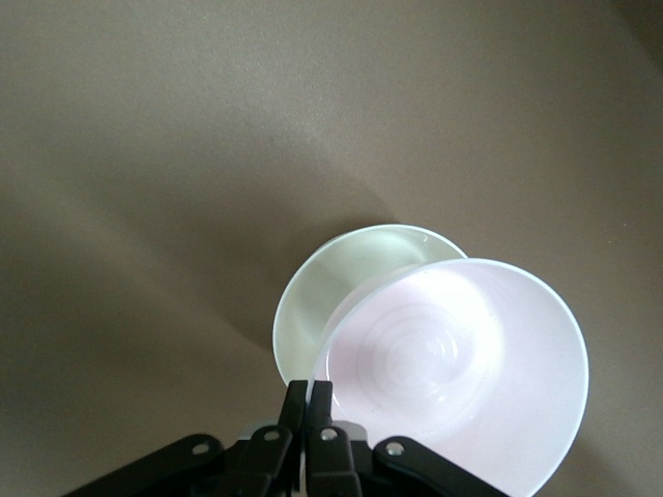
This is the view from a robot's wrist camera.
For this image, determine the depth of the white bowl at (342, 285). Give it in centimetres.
The white bowl at (342, 285) sits about 23.8 centimetres away.
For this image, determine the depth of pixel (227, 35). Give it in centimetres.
Pixel (227, 35) sits about 20.8 centimetres away.
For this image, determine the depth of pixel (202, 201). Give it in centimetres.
Pixel (202, 201) sits about 22.7 centimetres away.
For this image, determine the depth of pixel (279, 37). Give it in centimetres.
Pixel (279, 37) sits about 21.2 centimetres away.
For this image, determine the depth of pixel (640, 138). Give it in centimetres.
Pixel (640, 138) sits about 26.0 centimetres away.
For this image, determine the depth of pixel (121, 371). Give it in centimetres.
Pixel (121, 371) sits about 24.4 centimetres away.
